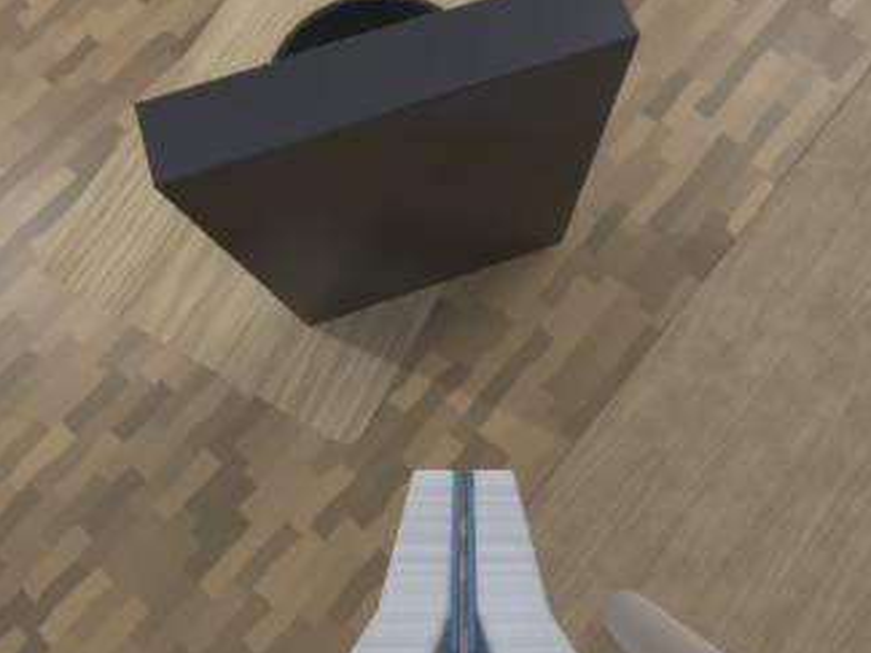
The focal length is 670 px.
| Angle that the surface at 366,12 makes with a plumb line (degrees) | 9° |
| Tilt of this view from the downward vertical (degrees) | 13° |
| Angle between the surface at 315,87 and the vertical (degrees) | 90° |
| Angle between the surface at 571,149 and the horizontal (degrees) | 90° |
